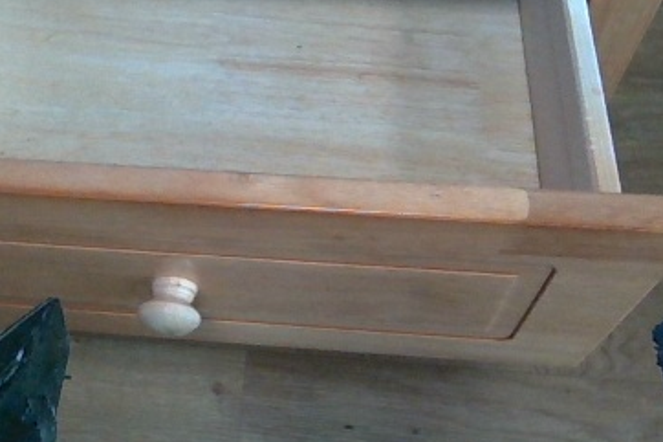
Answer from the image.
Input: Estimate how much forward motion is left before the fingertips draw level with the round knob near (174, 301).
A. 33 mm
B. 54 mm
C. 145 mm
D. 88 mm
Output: C
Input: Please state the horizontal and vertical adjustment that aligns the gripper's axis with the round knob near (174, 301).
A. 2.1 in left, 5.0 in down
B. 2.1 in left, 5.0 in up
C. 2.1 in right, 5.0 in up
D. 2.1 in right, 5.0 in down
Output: A
